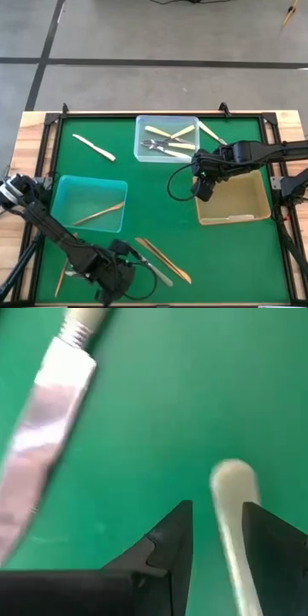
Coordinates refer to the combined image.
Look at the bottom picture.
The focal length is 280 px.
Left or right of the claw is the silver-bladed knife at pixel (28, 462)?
left

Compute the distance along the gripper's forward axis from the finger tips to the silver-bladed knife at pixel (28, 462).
0.022 m

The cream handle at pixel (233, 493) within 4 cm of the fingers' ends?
yes

